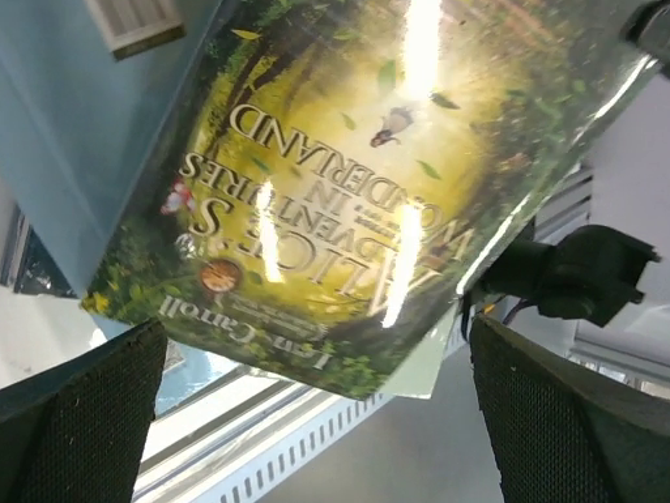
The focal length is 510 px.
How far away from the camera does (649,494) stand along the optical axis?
67mm

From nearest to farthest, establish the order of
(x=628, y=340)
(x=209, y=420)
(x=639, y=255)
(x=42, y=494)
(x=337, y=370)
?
(x=42, y=494), (x=337, y=370), (x=209, y=420), (x=639, y=255), (x=628, y=340)

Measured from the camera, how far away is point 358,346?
0.795ft

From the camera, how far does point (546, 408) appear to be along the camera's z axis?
0.317 feet

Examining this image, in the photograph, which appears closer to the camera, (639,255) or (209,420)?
(209,420)

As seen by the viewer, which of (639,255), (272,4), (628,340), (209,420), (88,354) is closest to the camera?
(88,354)

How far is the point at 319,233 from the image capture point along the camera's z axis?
0.209 m

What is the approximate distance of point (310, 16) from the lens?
6.65 inches

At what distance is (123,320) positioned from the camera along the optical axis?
21.6 cm

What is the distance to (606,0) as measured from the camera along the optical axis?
0.177m

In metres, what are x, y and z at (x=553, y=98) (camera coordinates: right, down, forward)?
(0.082, -0.057, 0.194)

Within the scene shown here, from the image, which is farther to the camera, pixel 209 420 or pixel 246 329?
pixel 209 420

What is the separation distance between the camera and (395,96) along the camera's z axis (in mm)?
186

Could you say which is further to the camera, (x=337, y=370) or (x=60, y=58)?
(x=337, y=370)

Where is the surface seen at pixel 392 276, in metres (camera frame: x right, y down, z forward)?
(0.025, 0.011, 0.225)

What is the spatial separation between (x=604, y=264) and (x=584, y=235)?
3.8cm

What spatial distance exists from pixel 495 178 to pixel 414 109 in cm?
4.7

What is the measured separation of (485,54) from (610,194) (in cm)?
67.3

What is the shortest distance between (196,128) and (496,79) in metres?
0.110

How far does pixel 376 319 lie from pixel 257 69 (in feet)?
0.395

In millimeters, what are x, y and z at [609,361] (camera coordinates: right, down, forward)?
(429, 172, 807)

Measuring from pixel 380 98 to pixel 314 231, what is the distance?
5.8 cm

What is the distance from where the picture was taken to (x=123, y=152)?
21.4 cm
